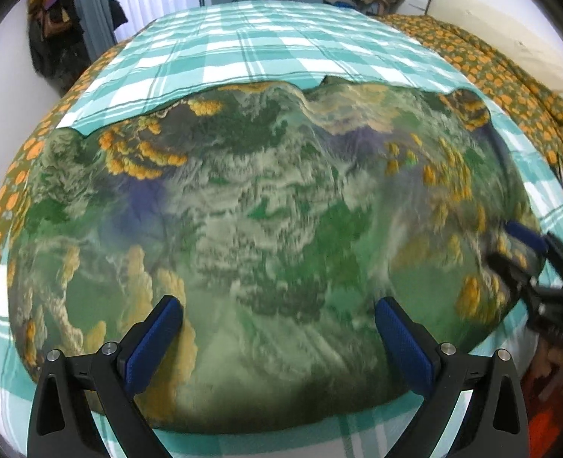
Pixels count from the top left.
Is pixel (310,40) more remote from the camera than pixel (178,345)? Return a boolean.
true
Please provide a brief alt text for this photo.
Green floral fabric item on checked cloth
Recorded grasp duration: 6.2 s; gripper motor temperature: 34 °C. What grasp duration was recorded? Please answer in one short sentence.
The recorded grasp duration was 6.2 s.
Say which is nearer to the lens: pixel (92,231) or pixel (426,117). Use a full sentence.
Weighing pixel (92,231) against pixel (426,117) for camera distance, the nearer is pixel (92,231).
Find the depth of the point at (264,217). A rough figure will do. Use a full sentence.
The estimated depth of the point at (264,217) from the camera is 5 inches.
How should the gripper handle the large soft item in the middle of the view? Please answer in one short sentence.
Pinch the fabric gently at an edge and lift it slowly so that it does not snag.
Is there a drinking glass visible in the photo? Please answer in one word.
No
